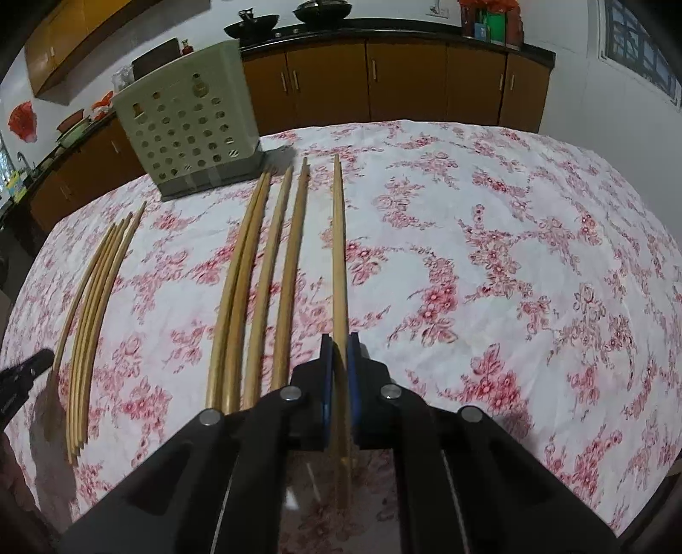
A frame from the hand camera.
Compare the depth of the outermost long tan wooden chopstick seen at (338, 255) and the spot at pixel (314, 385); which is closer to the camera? spot at pixel (314, 385)
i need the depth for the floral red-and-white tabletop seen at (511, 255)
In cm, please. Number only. 15.7
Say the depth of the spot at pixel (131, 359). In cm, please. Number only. 13.4
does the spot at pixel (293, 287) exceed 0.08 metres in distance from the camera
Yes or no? yes
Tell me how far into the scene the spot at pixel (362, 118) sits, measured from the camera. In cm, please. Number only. 120.3
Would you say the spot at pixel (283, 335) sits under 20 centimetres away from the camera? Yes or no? yes
